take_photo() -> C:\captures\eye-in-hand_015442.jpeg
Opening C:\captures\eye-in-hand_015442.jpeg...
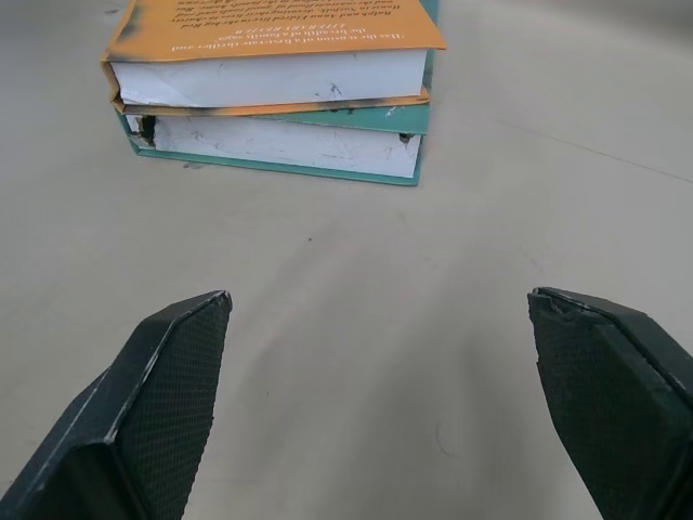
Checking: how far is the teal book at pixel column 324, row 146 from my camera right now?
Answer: 21.6 centimeters
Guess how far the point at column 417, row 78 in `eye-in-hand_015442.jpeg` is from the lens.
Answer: 20.5 centimeters
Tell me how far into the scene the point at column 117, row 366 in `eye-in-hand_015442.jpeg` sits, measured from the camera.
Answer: 6.5 centimeters
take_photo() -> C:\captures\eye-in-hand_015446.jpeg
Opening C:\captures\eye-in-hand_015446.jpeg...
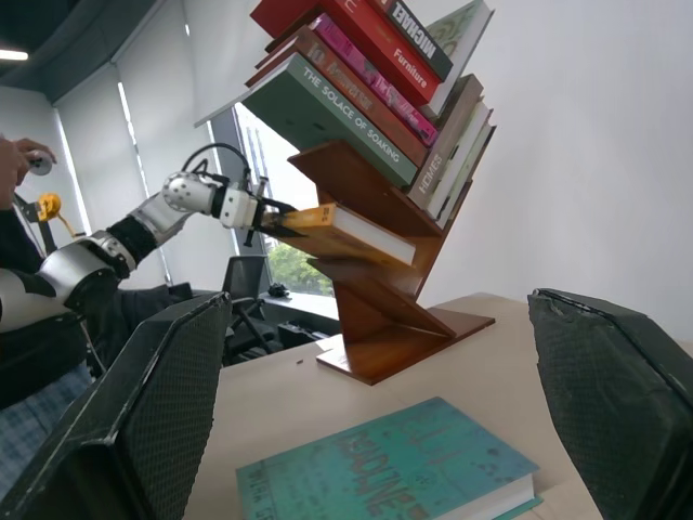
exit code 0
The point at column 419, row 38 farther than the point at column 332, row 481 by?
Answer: 19.0 centimeters
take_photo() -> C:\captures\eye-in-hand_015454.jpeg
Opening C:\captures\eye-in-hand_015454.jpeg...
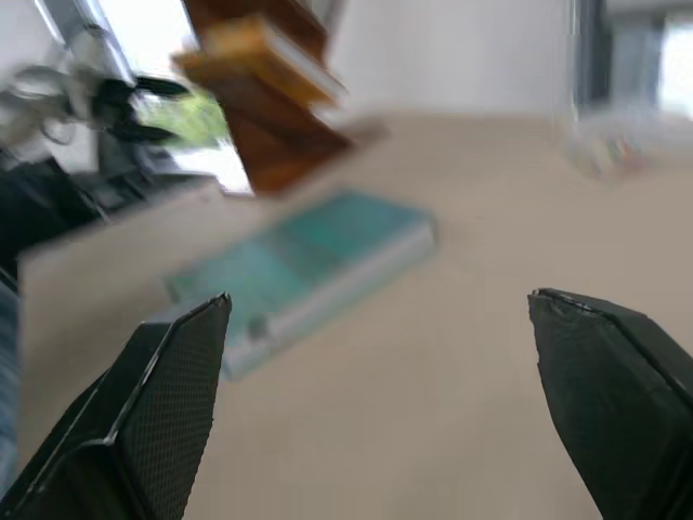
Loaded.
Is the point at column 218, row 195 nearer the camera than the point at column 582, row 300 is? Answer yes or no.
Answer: no
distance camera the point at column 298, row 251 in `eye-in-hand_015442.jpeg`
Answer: 18.9 centimeters
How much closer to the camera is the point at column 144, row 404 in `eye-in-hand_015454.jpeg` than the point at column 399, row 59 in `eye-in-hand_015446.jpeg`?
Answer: 49.2 centimeters
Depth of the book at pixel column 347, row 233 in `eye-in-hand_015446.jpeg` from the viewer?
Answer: 51.6 centimeters
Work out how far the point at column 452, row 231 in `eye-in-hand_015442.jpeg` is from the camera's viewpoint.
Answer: 19.7 centimeters
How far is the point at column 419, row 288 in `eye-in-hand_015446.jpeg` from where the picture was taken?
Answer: 63.6 centimeters
